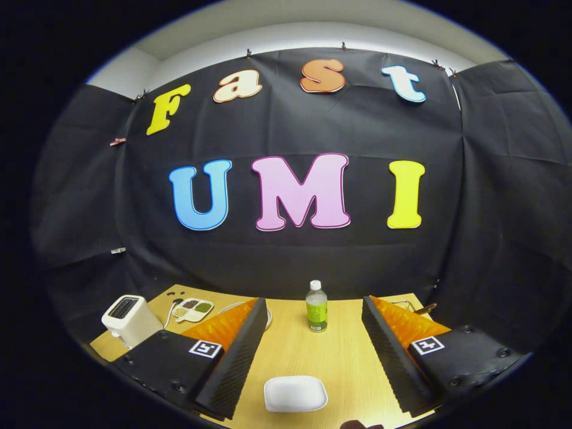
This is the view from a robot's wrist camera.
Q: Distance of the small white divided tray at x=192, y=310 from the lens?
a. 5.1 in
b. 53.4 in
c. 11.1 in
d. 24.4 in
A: d.
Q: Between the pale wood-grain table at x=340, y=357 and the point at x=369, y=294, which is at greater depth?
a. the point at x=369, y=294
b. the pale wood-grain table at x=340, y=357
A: a.
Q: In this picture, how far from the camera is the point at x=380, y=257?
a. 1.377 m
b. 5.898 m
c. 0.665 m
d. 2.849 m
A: c.
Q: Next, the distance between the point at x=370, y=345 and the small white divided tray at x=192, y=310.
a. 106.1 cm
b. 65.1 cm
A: b.
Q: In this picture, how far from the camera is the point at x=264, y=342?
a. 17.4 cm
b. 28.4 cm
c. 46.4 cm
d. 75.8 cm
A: c.
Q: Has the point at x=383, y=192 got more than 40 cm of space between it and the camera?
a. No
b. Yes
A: b.
